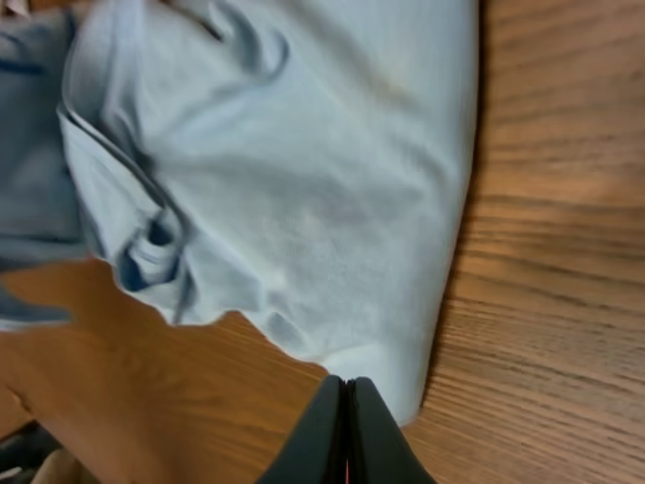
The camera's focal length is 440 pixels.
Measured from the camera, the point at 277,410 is 27.7 centimetres away.
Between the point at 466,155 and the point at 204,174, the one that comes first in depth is the point at 466,155.
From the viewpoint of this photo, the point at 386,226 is 17.4 centimetres away.
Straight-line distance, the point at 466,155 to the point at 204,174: 13.8 centimetres.
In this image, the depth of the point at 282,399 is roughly 27.0 centimetres.
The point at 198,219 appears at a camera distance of 23.9 centimetres.
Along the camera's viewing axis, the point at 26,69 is 26.0 centimetres out.
